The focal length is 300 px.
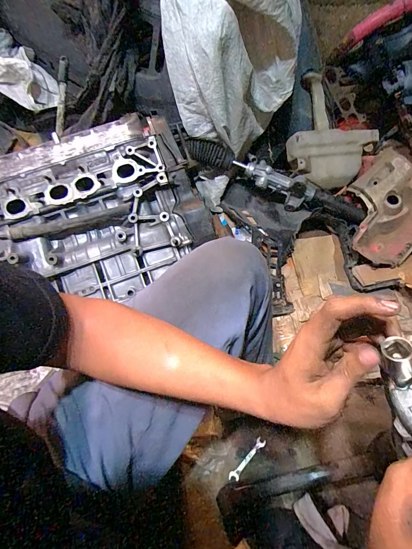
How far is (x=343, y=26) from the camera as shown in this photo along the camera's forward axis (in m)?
1.06

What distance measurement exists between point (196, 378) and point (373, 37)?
1075 mm

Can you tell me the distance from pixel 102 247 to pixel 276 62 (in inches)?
26.93

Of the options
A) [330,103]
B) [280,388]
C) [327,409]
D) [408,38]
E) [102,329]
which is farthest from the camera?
[330,103]

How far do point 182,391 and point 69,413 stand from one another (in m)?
0.18

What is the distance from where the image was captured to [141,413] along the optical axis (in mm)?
418

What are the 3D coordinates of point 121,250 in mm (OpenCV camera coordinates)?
(-193, -61, 718)

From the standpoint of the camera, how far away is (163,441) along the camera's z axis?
44.2cm

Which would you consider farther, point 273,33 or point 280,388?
point 273,33

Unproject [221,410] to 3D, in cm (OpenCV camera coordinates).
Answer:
(4.1, 32.6, 76.5)

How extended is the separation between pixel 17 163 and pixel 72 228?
192mm

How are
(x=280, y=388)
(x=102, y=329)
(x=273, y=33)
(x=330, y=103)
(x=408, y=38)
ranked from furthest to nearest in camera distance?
(x=330, y=103) → (x=408, y=38) → (x=273, y=33) → (x=102, y=329) → (x=280, y=388)

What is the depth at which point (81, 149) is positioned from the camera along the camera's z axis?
714mm

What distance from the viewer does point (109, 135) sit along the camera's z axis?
0.71 m

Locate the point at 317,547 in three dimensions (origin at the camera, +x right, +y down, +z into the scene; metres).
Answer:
(0.190, 0.454, 0.535)

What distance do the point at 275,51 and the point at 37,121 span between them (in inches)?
32.00

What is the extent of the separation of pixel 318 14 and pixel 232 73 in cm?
66.5

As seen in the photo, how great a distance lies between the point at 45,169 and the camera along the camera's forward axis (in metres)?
0.71

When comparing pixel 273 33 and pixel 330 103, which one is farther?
pixel 330 103

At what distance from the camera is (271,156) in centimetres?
104.3

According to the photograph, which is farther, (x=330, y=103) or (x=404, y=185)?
(x=330, y=103)

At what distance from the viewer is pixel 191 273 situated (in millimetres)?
403

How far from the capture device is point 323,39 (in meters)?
1.13
